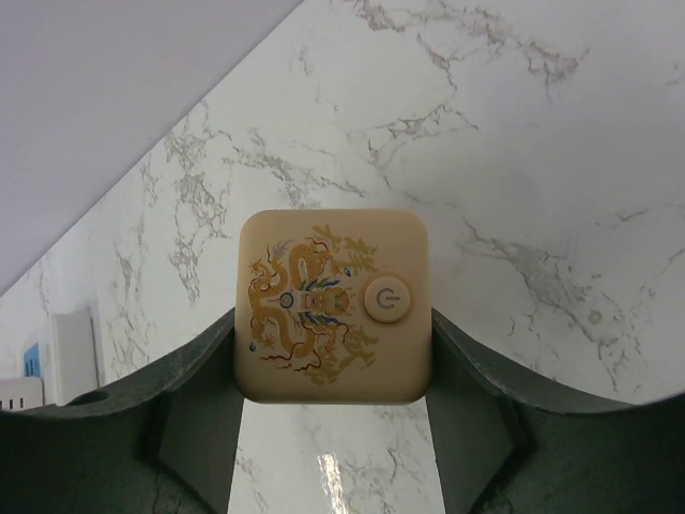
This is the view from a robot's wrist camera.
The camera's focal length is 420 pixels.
(1) What's the depth of the spot at 256,193 in this frame (cm)? Tell me briefly.
Solution: Close to 25.3 cm.
(2) If I drew a straight line from the spot at 634,31 to the spot at 501,55, how long would it be (cm)? Answer in a sentence.
Solution: I get 4.5 cm.
(3) The spot at 634,31 is how far from the camera (cm)? Tell me briefly.
Solution: 14.6 cm, roughly.
